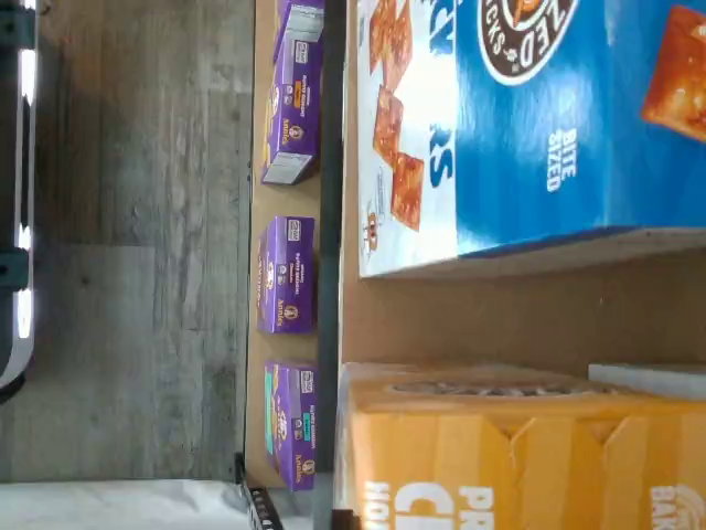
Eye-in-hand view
Prompt: Estimate the camera's range to point (14, 228). (in meters)
Response: 0.67

Prompt: Point (125, 403) nearer to the lens than point (415, 305)?
Response: no

Prompt: distance from camera to point (137, 237)? (in meters)
Response: 1.00

